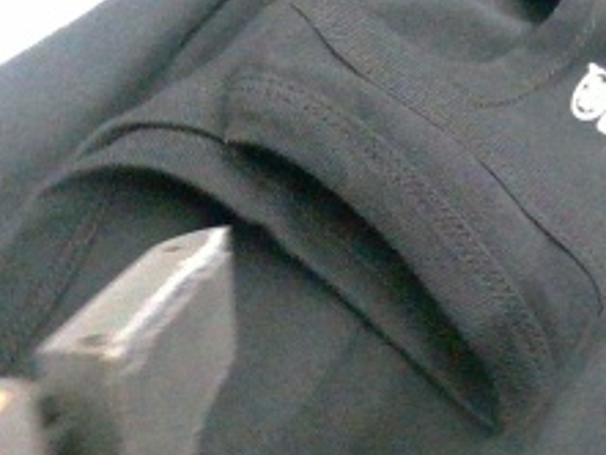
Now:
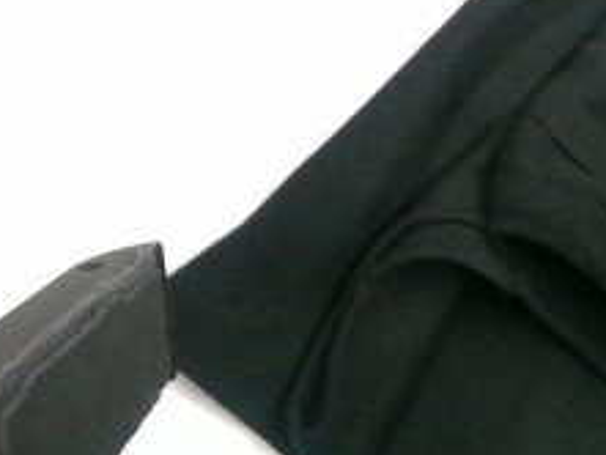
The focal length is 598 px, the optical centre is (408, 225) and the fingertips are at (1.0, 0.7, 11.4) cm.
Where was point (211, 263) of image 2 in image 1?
out of view
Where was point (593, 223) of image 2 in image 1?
[345, 129]
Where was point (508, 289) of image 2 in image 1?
[247, 215]
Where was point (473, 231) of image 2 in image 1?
[203, 141]
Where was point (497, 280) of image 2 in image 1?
[230, 203]
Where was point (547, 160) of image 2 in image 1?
[301, 54]
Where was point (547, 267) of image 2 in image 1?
[302, 190]
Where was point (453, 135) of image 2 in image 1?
[209, 35]
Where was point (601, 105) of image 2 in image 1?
[403, 12]
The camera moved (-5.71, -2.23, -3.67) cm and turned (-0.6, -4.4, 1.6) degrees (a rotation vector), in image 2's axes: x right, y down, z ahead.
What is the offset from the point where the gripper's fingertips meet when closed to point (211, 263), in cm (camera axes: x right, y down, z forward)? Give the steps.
Match in image 1: out of view, so can't triangulate
Depth ≈ 18.3 cm
Right of the camera = (x - centre x) * depth / focal length = (211 - 408) * 18.3 / 598 = -6.0 cm
Down from the camera = (y - centre y) * depth / focal length = (263 - 225) * 18.3 / 598 = 1.2 cm
Offset = (right, down, depth) - fingertips = (-6.0, 1.2, 18.3) - (1.0, 0.7, 11.4) = (-7.0, 0.5, 6.9) cm
Between the fingers? no
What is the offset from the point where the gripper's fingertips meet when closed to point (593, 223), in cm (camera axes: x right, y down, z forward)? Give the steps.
Match in image 1: (345, 129)
Lens distortion: small
Without the rotation = (345, 129) rotated by (0.6, 4.4, -1.6) degrees = (388, 124)
Shift in x = 388 - 593 = -205 px
Pixels from centre = 388 - 408 = -20 px
Depth = (focal length * move right - pixels from centre * move ahead) / shift = (598 * (-5.71) - (-20) * (-3.67)) / (-205) = (-3414.58 - 73.4) / (-205) = -3487.98 / (-205) = 17.0 cm
Right of the camera = (x - centre x) * depth / focal length = (593 - 408) * 17.0 / 598 = 5.3 cm
Down from the camera = (y - centre y) * depth / focal length = (223 - 225) * 17.0 / 598 = -0.1 cm
Offset = (right, down, depth) - fingertips = (5.3, -0.1, 17.0) - (1.0, 0.7, 11.4) = (4.3, -0.8, 5.6) cm
Between the fingers? no
